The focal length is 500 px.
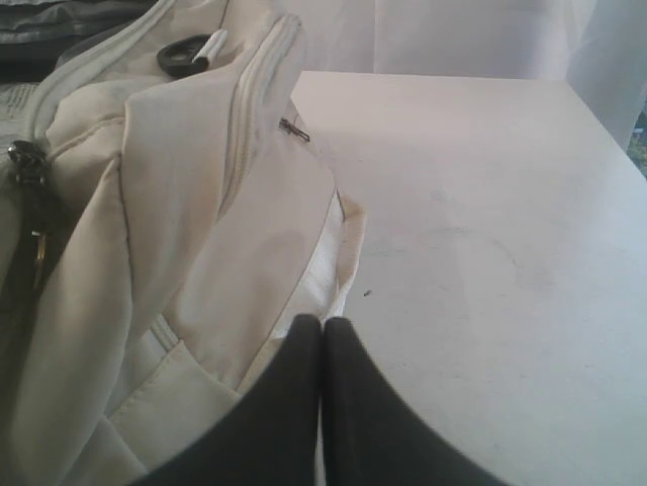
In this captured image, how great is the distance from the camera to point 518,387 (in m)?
0.30

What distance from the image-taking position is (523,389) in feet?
0.99

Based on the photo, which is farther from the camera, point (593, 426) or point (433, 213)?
point (433, 213)

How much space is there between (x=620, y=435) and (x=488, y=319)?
9.8cm

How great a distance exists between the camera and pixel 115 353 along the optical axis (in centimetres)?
18.8

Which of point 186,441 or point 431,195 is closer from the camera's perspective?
point 186,441

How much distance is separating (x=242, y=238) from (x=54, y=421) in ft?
0.47

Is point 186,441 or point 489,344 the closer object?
point 186,441

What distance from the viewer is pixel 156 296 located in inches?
7.70

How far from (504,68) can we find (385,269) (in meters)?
0.53

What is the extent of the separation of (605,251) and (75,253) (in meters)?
0.38

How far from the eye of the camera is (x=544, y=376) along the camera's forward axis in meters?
0.31

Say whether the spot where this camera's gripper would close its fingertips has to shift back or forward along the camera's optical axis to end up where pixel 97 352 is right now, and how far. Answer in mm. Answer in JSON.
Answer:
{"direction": "forward", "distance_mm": 63}

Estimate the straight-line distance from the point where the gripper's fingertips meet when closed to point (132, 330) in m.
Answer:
0.10

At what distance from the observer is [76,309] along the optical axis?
7.09 inches

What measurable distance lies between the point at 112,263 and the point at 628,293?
13.80 inches

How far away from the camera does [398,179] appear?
19.32 inches

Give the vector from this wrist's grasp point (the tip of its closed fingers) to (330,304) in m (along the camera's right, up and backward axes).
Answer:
(0.006, -0.023, -0.207)

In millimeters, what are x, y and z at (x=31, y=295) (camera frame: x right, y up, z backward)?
(-116, -30, -201)

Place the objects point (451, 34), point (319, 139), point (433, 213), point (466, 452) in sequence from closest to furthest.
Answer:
point (466, 452) < point (433, 213) < point (319, 139) < point (451, 34)

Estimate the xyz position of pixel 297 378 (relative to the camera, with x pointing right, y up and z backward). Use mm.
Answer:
(-4, -27, -87)

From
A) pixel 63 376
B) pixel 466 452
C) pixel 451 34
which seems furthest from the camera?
pixel 451 34

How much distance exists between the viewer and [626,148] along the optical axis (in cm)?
79.4

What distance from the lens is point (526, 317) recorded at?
1.136ft

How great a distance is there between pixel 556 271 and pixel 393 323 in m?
0.14

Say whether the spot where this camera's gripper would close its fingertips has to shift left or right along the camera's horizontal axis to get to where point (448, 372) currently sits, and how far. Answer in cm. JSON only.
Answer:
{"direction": "right", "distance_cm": 7.9}

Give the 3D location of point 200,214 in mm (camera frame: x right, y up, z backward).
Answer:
(-48, 3, -198)
